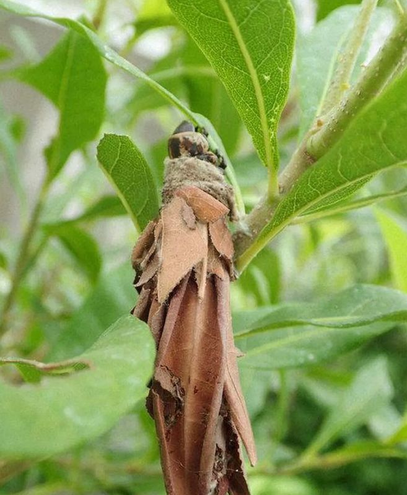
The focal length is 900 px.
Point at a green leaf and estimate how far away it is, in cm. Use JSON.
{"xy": [70, 94], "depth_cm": 14.1}
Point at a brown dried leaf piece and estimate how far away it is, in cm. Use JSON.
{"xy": [202, 203], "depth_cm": 10.3}
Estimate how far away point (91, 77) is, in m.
0.137
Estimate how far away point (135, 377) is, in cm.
8.0
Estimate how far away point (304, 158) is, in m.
0.107
